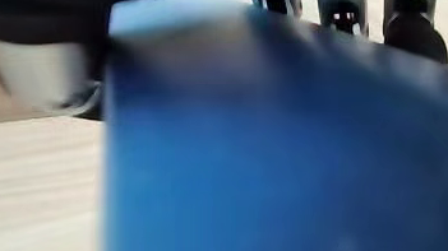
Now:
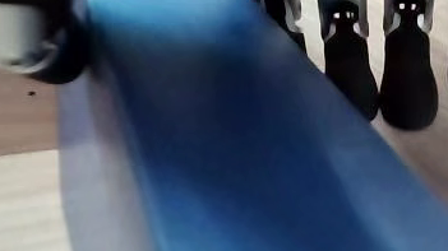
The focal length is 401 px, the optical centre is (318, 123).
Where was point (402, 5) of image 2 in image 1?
on the gripper
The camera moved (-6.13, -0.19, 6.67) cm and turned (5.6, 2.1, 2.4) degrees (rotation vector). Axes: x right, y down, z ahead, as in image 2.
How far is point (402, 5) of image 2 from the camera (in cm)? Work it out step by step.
In image 1: it moves with the camera, so can't triangulate
Depth ~ 14.1 cm
